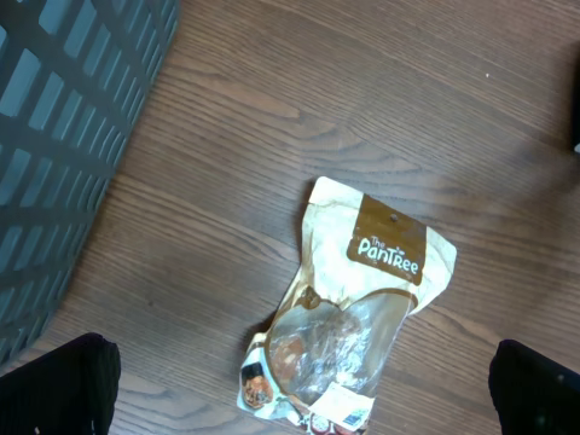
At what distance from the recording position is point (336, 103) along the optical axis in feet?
1.253

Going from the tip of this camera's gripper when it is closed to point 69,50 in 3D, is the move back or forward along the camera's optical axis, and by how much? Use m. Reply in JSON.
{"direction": "forward", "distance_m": 0.090}

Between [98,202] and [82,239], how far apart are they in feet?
0.112

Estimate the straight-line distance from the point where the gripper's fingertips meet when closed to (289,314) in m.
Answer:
0.272

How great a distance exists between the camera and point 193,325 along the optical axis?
14.17 inches

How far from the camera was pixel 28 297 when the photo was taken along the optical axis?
0.263 m

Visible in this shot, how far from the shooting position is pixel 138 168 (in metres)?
0.360

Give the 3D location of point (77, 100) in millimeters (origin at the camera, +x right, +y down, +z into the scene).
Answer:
(-115, -63, 215)

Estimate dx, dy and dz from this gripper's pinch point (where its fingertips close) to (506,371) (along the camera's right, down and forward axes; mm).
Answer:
(48, 1, -7)

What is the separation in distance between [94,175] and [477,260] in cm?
35.7

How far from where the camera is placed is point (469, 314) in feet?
1.272

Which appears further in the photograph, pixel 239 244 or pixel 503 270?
pixel 503 270

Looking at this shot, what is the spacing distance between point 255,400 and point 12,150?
25.8cm

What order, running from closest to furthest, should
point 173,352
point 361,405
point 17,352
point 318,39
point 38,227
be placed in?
point 38,227
point 17,352
point 361,405
point 173,352
point 318,39

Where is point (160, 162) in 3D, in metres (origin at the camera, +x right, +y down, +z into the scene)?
(-0.118, -0.050, 0.362)

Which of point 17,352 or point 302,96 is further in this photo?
point 302,96

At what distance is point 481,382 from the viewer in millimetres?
387

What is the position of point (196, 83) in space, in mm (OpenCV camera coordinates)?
(-87, -125, 369)

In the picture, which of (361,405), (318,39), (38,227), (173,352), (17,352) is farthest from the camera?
(318,39)

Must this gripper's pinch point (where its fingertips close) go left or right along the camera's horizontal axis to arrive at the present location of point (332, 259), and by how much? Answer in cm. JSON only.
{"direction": "right", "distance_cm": 3.5}

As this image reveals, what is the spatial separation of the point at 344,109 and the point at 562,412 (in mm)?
344

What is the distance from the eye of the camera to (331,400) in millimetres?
325

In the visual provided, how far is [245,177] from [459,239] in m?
0.222

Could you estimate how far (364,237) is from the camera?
0.333m

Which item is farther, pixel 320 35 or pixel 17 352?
pixel 320 35

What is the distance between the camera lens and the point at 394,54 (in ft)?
1.280

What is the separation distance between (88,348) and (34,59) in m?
0.133
